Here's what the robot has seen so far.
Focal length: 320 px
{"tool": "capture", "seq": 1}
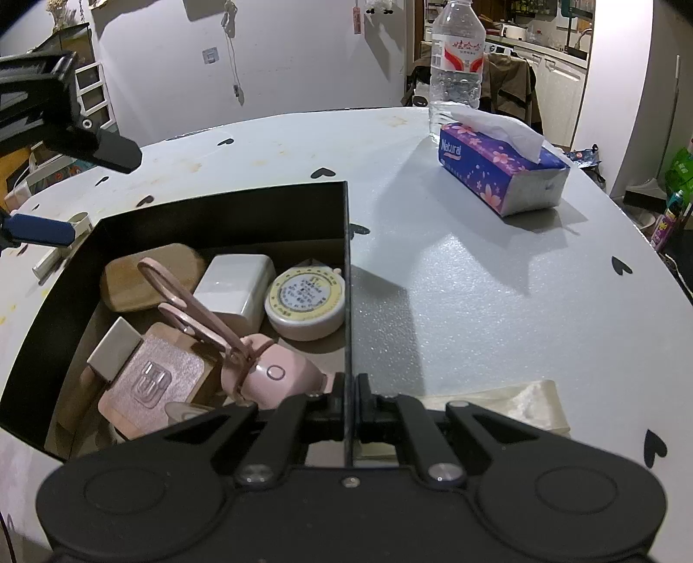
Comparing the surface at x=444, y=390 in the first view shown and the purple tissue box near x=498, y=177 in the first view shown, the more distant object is the purple tissue box near x=498, y=177 in the first view shown.
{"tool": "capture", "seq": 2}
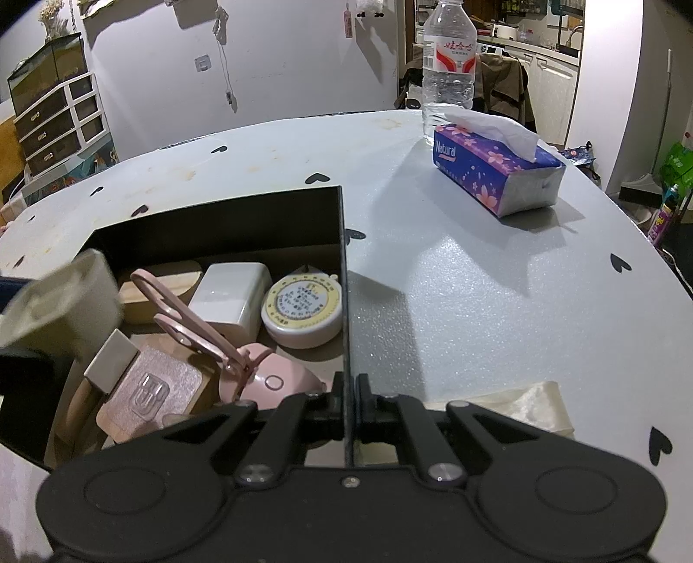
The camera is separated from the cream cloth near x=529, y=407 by 14.5 cm.
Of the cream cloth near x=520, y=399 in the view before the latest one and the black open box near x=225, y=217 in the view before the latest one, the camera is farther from the black open box.
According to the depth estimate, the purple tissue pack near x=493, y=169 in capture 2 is 24.1 cm from the camera.
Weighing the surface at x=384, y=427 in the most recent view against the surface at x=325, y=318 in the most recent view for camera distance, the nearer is the surface at x=384, y=427 in the most recent view.
